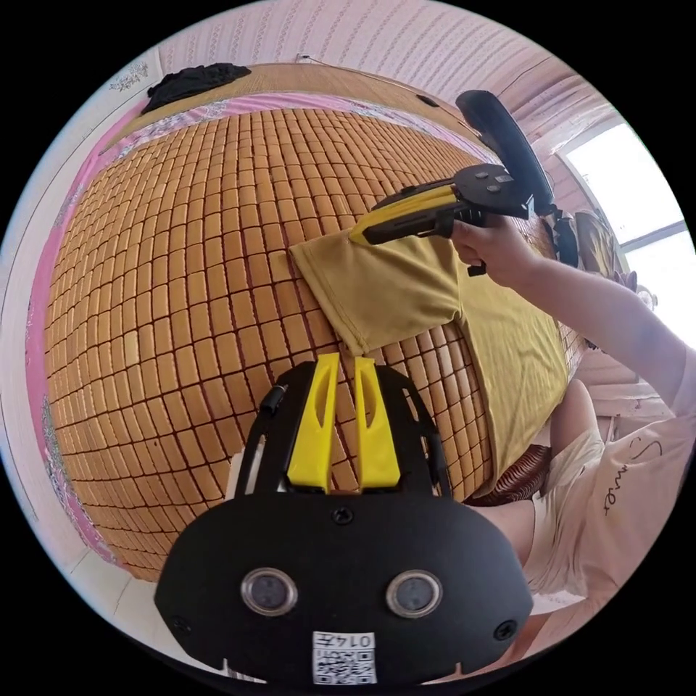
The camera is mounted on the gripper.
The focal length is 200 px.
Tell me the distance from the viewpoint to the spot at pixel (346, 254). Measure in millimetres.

214 mm.

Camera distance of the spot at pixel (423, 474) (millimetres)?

61 mm.

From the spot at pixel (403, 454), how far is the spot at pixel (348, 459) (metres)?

0.146 m.

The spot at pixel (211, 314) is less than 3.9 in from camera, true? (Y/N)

N.

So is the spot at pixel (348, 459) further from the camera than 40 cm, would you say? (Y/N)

N.

